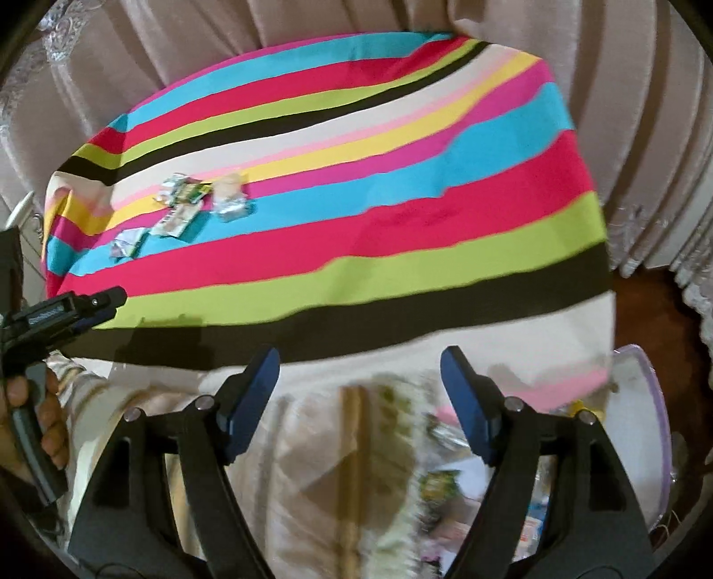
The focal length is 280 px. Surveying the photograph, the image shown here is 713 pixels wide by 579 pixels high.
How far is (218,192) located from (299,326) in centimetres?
23.2

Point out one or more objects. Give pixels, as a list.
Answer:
- clear bin [642,382]

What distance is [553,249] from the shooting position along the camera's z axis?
20.2 centimetres

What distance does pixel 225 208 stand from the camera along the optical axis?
0.963 feet

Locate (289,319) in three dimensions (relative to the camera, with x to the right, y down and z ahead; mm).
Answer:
(-57, 33, 215)

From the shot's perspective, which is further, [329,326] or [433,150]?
[433,150]

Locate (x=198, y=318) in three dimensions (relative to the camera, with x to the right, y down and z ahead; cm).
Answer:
(-15.2, 3.7, 22.4)

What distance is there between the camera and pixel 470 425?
75 millimetres

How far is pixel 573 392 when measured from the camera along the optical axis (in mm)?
152

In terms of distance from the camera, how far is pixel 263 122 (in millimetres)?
413

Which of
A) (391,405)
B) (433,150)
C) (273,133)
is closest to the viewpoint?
(391,405)

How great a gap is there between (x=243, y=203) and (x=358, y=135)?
193mm

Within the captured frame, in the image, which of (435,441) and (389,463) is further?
(435,441)

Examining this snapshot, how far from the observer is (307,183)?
32.3cm

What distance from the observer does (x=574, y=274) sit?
18.5 cm

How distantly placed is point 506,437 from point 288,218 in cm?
28.0

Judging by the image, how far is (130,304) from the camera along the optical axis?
244mm

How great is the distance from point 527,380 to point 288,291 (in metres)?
0.21
